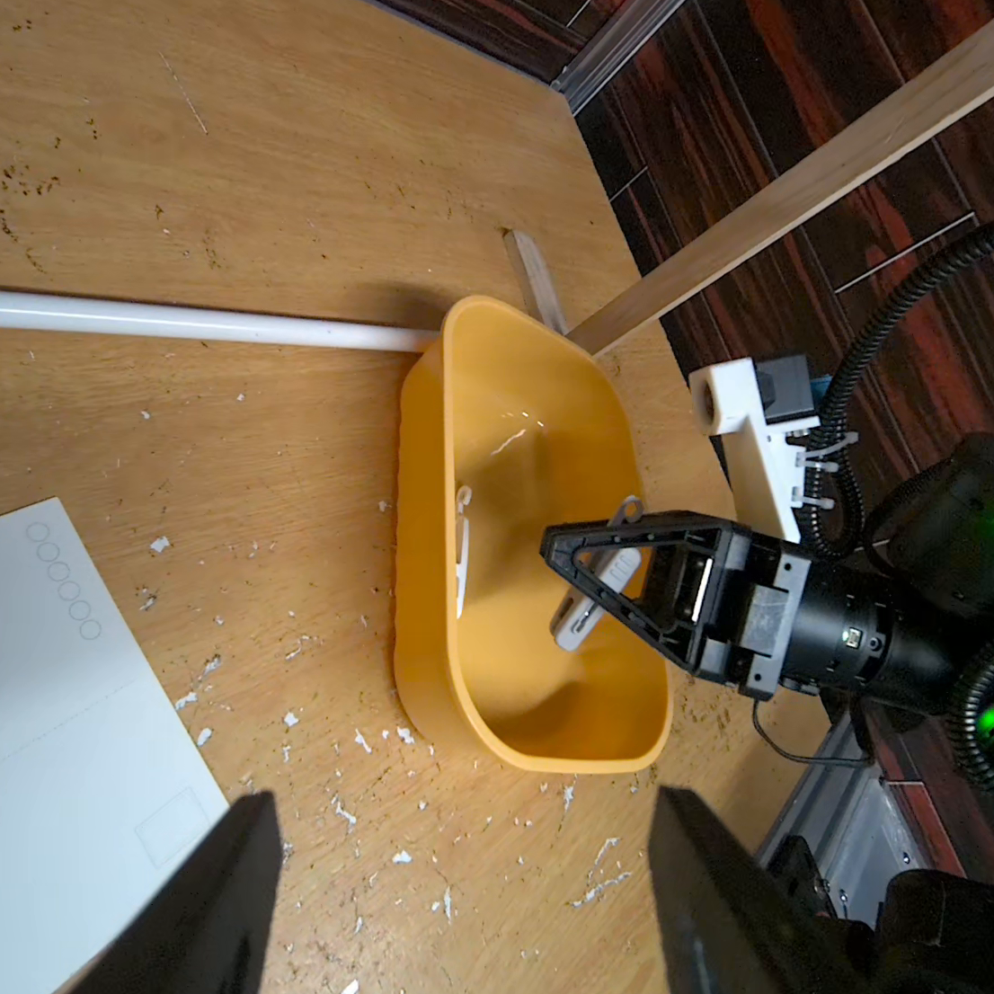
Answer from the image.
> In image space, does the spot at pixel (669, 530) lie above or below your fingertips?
Above
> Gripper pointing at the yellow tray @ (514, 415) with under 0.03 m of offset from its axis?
No
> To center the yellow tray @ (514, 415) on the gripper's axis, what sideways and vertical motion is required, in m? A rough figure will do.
right 0.04, then down 0.07
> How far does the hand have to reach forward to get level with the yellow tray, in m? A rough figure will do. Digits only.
0.34
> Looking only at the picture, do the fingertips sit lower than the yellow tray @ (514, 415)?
Yes
